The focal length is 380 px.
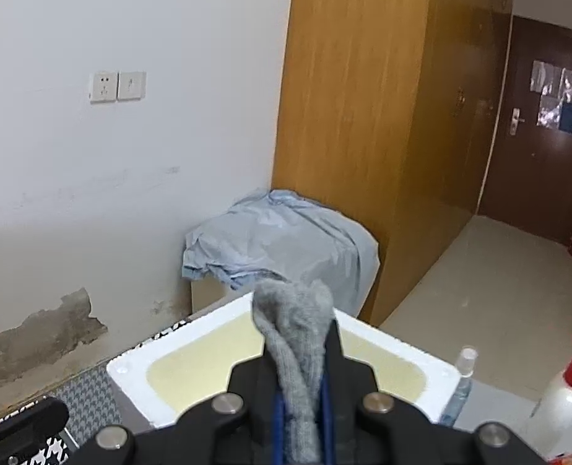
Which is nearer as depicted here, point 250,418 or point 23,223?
point 250,418

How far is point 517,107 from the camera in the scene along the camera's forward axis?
9.705ft

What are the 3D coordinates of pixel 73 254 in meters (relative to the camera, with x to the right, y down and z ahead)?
(-0.650, 0.066, 1.033)

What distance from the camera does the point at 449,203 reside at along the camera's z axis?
2.219 meters

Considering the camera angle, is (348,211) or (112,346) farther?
(348,211)

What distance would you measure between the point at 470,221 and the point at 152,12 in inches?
126.15

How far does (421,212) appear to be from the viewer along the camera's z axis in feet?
5.593

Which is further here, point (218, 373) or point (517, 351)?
point (517, 351)

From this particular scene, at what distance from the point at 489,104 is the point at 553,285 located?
1.491 meters

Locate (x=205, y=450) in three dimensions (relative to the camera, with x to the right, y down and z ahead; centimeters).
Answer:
(-1.6, 4.2, 6.3)

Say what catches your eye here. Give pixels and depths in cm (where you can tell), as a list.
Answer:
- grey sock (294, 343): 9.3 cm
- small clear bottle (465, 383)
- red-capped pump bottle (567, 392): 23.3 cm

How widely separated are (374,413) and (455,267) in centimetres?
260.2

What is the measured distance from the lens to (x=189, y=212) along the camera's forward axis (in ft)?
4.477

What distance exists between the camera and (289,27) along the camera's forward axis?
4.667 feet

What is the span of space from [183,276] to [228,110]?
659 mm

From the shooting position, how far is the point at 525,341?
167.7 cm

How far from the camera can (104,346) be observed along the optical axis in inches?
48.15

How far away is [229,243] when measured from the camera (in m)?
1.303
